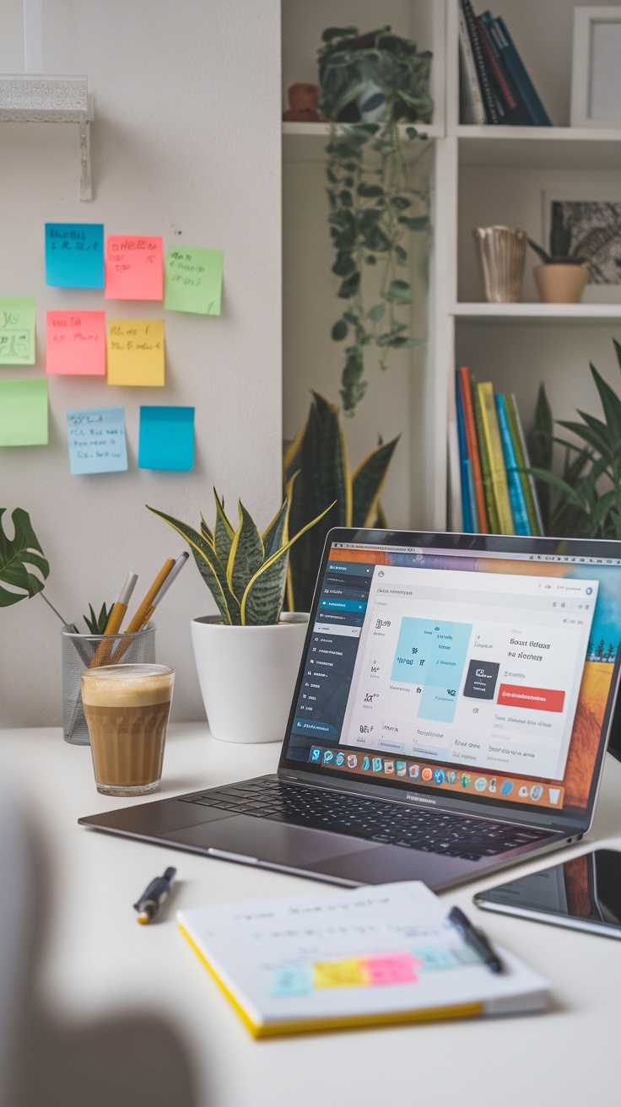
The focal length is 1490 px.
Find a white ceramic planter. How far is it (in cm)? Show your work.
Position in the image: (248, 675)
Opposite edges: (241, 741), (254, 627)
Size in pixels = √((254 − 241)² + (741 − 627)²) = 115 px
Actual size ≈ 10.7 cm
Distance = focal length × actual size / size in pixels = 1490 × 10.7 / 115 = 138.6 cm
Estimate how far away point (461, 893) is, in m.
1.023
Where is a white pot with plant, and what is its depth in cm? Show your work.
Position in the image: (245, 623)
Opposite edges: (240, 504), (251, 741)
Size in pixels = √((251 − 240)² + (741 − 504)²) = 237 px
Actual size ≈ 22.3 cm
Distance = focal length × actual size / size in pixels = 1490 × 22.3 / 237 = 140.2 cm
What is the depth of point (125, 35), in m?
1.472
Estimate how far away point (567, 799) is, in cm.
112.7
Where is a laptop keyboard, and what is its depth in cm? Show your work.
Position in the image: (369, 817)
Opposite edges: (180, 797), (546, 837)
Size in pixels = √((546 − 180)² + (837 − 797)²) = 368 px
Actual size ≈ 28.3 cm
Distance = focal length × actual size / size in pixels = 1490 × 28.3 / 368 = 114.6 cm
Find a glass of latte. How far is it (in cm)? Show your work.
Position in the image: (127, 726)
Opposite edges: (126, 795), (127, 666)
Size in pixels = √((127 − 126)² + (795 − 666)²) = 129 px
Actual size ≈ 10.6 cm
Distance = focal length × actual size / size in pixels = 1490 × 10.6 / 129 = 122.4 cm
